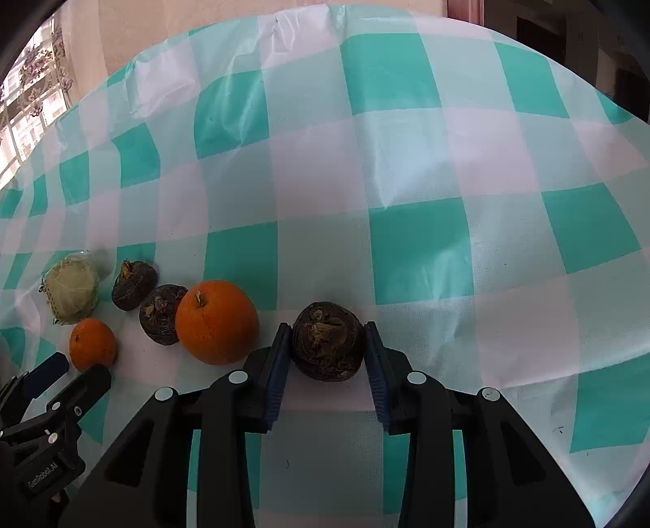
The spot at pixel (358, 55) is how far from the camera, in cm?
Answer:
approx. 11.0 centimeters
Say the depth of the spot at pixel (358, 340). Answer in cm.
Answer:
approx. 11.1 centimeters
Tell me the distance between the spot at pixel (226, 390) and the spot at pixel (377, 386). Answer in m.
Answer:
approx. 0.054 meters
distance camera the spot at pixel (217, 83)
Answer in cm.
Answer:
approx. 12.9 centimeters
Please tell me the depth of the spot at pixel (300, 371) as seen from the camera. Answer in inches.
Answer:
approx. 4.4 inches
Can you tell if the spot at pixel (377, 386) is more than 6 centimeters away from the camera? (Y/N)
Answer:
Y
